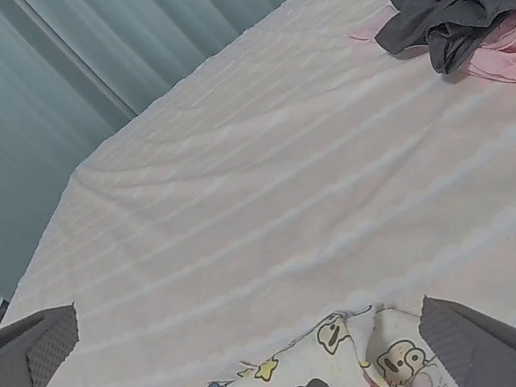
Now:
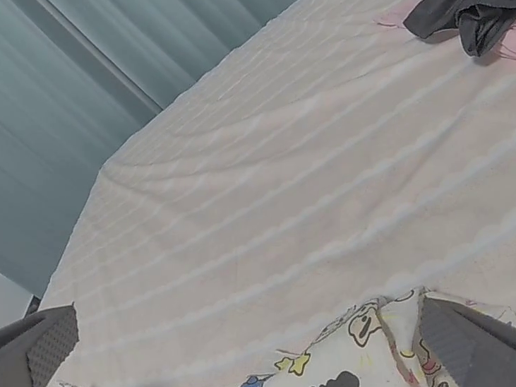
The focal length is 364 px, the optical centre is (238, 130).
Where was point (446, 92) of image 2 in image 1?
[413, 109]
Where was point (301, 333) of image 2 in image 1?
[263, 346]
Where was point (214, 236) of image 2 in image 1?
[179, 246]
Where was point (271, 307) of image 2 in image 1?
[232, 320]
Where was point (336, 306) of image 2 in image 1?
[297, 320]
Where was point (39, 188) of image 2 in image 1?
[10, 191]
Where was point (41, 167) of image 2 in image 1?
[13, 169]
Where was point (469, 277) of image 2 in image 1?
[427, 296]
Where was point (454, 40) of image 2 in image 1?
[424, 57]
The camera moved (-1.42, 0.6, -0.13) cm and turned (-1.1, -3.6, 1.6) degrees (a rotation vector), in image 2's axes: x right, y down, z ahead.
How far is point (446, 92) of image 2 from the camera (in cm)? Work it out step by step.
In image 1: (413, 109)
Lens distortion: too large to triangulate
Estimated depth ≈ 41.6 cm
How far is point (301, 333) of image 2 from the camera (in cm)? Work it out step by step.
In image 1: (263, 346)
Lens distortion: too large to triangulate
Estimated depth ≈ 32.9 cm
